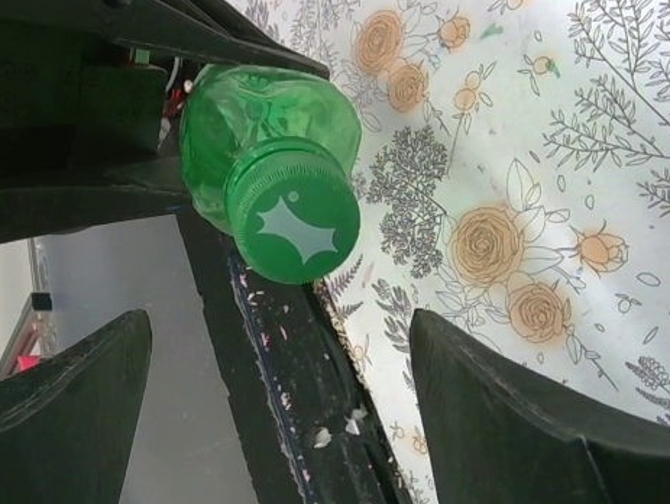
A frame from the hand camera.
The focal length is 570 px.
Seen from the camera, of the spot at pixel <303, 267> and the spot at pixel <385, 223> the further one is the spot at pixel <385, 223>.
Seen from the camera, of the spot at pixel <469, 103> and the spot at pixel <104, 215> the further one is the spot at pixel <469, 103>.
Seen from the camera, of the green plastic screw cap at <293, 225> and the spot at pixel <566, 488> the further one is the green plastic screw cap at <293, 225>.
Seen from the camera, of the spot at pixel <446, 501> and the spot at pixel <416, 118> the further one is the spot at pixel <416, 118>.
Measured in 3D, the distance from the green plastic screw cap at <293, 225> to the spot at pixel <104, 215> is 11.2 cm.
